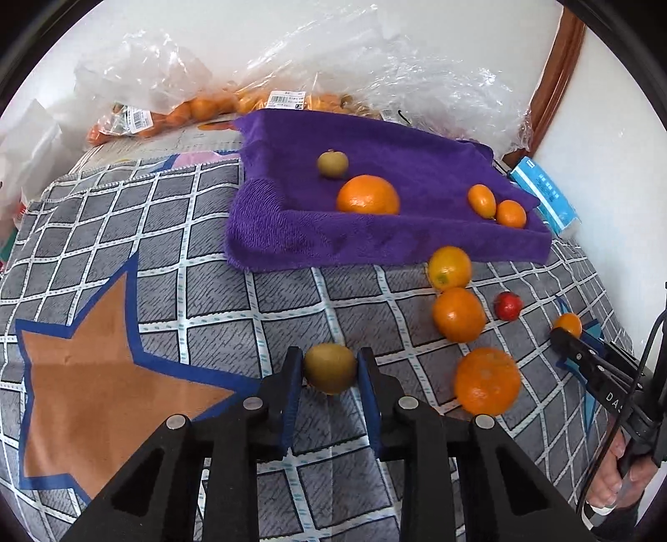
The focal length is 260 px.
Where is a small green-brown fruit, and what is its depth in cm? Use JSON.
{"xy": [329, 368], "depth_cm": 10.9}
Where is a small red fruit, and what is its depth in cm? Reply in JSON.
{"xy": [508, 305], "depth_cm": 16.1}
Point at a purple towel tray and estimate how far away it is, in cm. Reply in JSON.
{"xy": [375, 244], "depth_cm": 15.7}
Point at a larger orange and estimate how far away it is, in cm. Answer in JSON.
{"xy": [486, 382], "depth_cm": 10.9}
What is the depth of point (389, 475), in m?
0.09
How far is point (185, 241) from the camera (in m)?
0.15
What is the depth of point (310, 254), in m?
0.15
